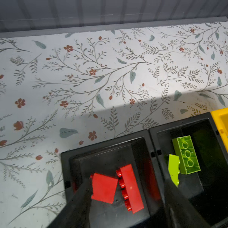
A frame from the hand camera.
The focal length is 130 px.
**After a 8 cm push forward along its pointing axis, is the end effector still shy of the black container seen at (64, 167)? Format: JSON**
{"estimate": false}

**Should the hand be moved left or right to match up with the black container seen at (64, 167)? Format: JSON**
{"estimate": "left"}

